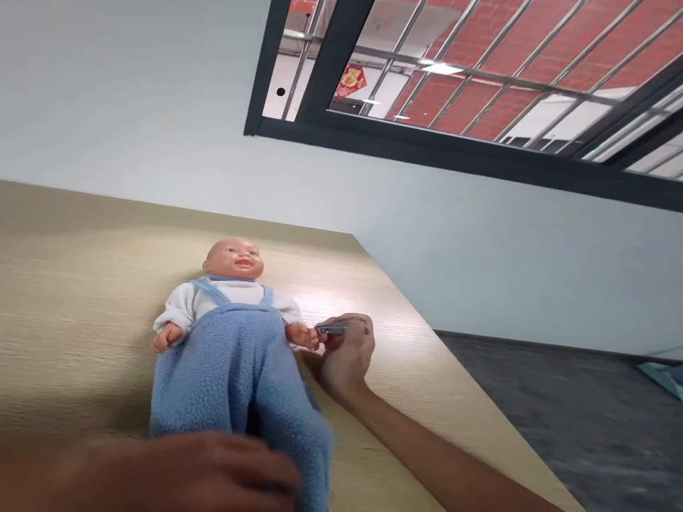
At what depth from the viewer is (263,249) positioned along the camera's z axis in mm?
541

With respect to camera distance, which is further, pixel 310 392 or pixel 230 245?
pixel 230 245

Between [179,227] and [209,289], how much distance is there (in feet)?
1.01

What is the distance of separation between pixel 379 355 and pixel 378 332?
0.06 metres

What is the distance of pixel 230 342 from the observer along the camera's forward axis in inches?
8.37

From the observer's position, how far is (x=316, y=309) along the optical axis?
437 millimetres

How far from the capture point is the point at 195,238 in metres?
0.44

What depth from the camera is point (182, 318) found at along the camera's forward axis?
23.7cm

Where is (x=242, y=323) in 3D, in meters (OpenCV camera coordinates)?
(-0.110, 0.107, 0.244)

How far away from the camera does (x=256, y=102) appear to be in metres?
0.48

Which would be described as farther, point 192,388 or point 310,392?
point 310,392

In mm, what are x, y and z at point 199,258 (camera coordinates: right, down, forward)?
(-284, 6, 401)

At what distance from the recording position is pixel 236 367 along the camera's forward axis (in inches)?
8.07

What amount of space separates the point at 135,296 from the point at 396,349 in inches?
17.87

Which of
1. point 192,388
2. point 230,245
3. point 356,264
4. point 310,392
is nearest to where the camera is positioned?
point 192,388

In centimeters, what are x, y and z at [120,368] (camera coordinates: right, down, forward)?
(-25.0, 18.3, 18.7)

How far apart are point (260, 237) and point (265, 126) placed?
1.195ft

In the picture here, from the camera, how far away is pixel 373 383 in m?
0.36

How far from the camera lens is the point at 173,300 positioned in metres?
0.26

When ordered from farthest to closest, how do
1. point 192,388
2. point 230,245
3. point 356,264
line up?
point 356,264
point 230,245
point 192,388

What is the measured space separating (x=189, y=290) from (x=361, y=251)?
1.827 ft

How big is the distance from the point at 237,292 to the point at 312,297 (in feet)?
0.63

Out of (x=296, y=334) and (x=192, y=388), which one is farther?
(x=296, y=334)
